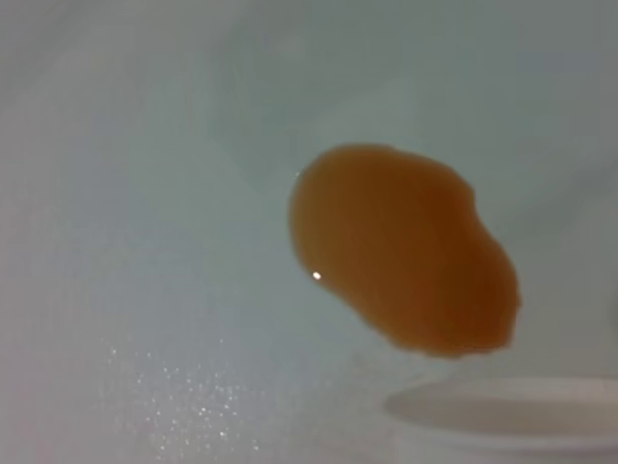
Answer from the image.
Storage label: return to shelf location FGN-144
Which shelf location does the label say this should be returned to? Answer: The label says it should go to shelf location FGN-144.
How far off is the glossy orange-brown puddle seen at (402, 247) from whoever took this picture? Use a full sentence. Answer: The estimated depth of the glossy orange-brown puddle seen at (402, 247) from the camera is 24.3 cm.
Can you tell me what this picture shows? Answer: A glossy orange-brown blob of what looks like liquid sits on a pale grey surface, with part of a white rounded rim at the lower right.
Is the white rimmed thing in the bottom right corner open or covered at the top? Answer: It looks open at the top.
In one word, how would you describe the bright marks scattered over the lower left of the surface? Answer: Speckled
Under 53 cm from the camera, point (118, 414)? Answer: Yes
